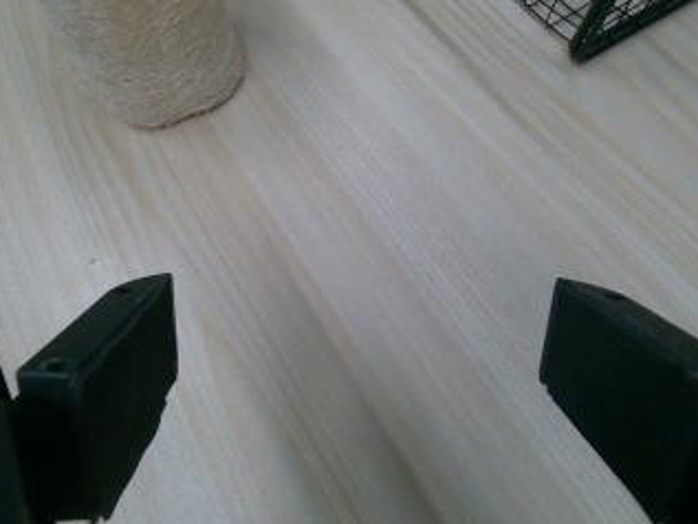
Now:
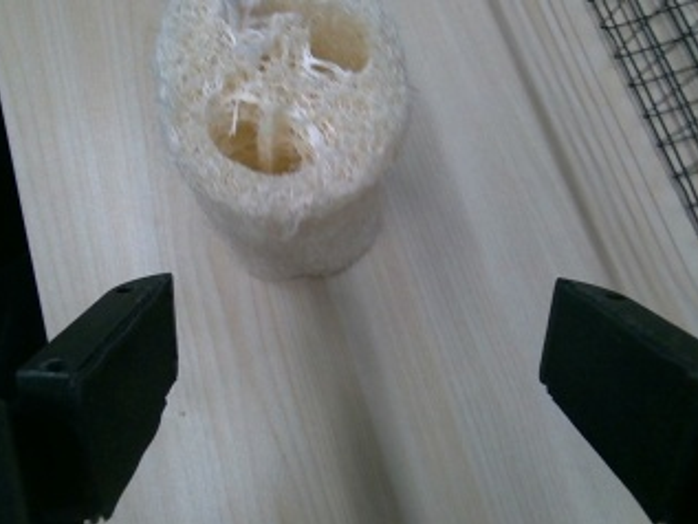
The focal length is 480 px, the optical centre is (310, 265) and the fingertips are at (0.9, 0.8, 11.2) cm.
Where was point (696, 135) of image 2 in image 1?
out of view
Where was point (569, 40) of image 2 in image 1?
out of view
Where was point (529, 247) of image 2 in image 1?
[381, 49]
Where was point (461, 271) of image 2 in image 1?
[328, 83]
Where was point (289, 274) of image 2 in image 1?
[172, 116]
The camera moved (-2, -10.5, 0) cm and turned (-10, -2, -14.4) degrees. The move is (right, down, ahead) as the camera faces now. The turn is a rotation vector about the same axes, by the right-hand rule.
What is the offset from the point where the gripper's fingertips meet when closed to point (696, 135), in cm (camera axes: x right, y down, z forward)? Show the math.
Match in image 1: out of view, so can't triangulate
Depth ≈ 18.3 cm
Right of the camera ≈ 14.9 cm
Down from the camera ≈ -5.0 cm
From the fingertips = (right, down, depth) - fingertips = (14.9, -5.0, 18.3) - (0.9, 0.8, 11.2) = (14.0, -5.8, 7.1) cm
Between the fingers? no
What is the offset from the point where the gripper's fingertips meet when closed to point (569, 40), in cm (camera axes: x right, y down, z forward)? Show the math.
Match in image 1: out of view, so can't triangulate
Depth ≈ 19.3 cm
Right of the camera ≈ 10.5 cm
Down from the camera ≈ -9.2 cm
From the fingertips = (right, down, depth) - fingertips = (10.5, -9.2, 19.3) - (0.9, 0.8, 11.2) = (9.6, -10.0, 8.1) cm
Between the fingers? no
